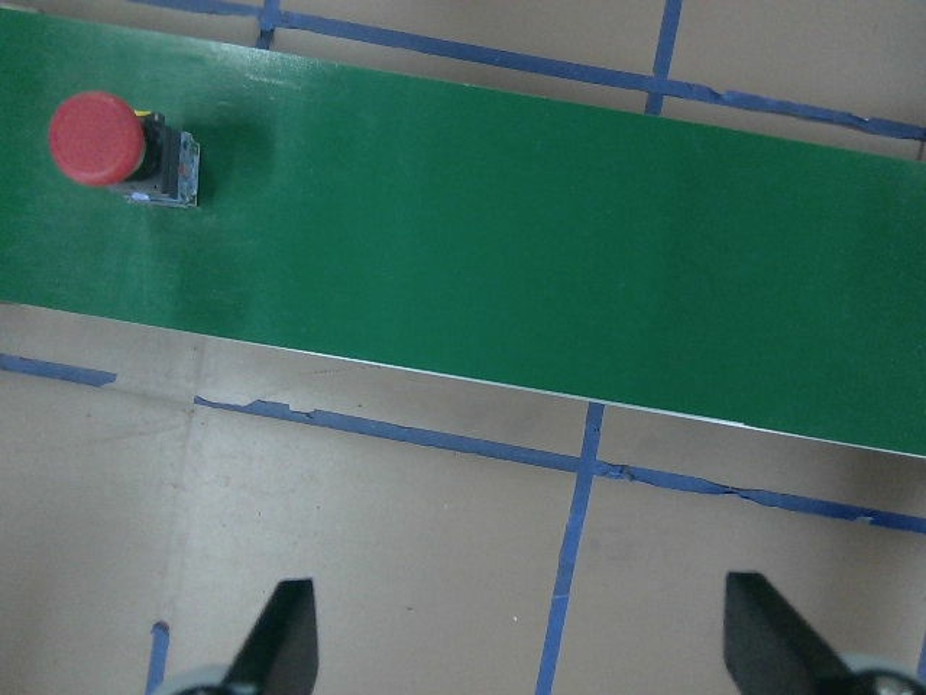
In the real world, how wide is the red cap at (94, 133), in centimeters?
About 3.8 centimeters.
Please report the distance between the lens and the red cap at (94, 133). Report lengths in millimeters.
Approximately 277 millimeters.
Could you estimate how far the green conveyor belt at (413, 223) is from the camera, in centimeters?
It's roughly 35.1 centimeters from the lens.
